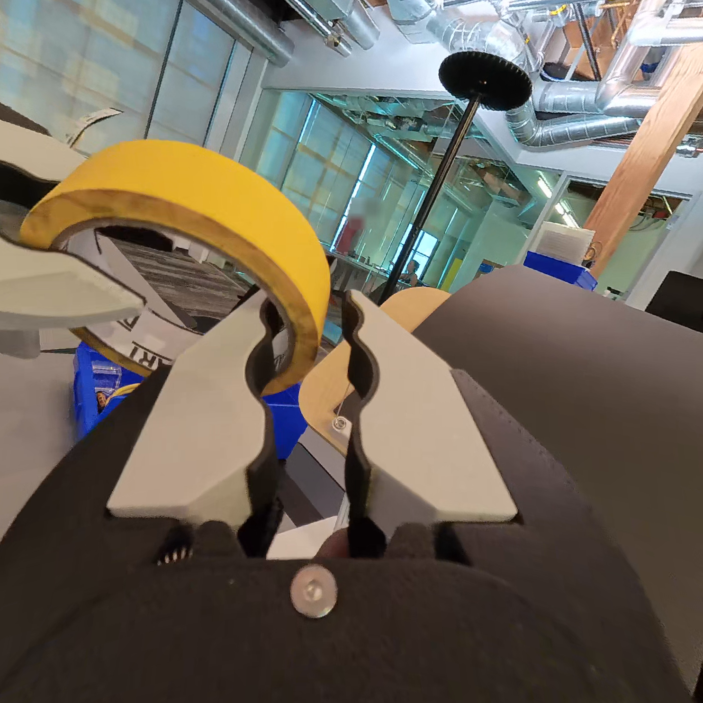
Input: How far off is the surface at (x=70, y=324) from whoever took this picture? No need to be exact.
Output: about 0.1 m
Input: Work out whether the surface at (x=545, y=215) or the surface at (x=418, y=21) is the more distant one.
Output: the surface at (x=545, y=215)
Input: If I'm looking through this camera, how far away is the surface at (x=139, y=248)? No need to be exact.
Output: about 4.3 m
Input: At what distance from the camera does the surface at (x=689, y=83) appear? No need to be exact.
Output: about 2.1 m
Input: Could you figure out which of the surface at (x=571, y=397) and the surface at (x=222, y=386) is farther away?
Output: the surface at (x=571, y=397)
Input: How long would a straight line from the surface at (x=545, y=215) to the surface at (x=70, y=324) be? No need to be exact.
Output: about 4.3 m
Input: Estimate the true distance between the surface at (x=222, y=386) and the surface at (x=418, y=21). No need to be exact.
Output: about 3.8 m
